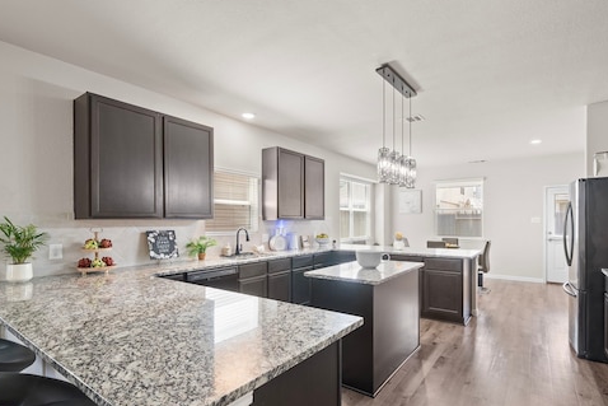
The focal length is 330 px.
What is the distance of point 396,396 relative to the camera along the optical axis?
7.70 ft

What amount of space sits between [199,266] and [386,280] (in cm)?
177

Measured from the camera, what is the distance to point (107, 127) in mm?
2907

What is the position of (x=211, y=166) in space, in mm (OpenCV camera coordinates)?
(-996, -394, 3747)

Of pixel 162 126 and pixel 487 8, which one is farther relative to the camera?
pixel 162 126

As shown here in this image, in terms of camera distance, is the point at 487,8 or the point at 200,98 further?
the point at 200,98

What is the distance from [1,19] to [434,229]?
25.2 feet

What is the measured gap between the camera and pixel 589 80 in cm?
290

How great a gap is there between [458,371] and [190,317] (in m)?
2.43

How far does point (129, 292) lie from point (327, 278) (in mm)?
1392

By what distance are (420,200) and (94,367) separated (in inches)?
310

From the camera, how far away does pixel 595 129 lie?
340cm

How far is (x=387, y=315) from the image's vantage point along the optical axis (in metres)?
2.62

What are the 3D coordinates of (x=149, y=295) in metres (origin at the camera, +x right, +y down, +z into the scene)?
(-0.89, 0.55, 1.96)

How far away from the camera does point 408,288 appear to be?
10.0 feet

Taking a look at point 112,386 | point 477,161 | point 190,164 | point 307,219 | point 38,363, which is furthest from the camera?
point 477,161

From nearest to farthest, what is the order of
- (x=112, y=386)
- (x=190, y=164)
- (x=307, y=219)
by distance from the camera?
(x=112, y=386), (x=190, y=164), (x=307, y=219)

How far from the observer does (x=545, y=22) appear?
212 centimetres

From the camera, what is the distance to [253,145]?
15.3 ft

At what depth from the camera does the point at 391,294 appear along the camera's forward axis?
2.69 m

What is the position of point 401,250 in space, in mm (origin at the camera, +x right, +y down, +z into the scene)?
(1414, 684, 4594)

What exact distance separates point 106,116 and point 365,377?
2.97 meters

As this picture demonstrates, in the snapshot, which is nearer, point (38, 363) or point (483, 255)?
point (38, 363)
